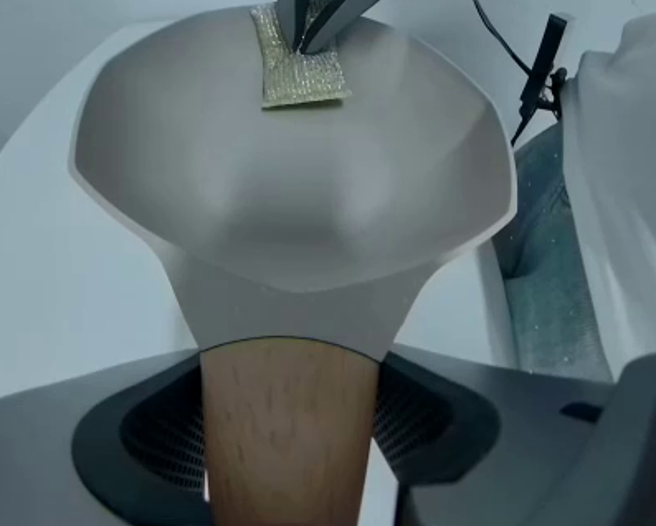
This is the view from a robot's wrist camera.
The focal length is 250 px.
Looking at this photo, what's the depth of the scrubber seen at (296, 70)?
204 millimetres
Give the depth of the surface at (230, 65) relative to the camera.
202 millimetres
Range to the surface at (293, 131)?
227 millimetres
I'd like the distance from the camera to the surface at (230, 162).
203 millimetres
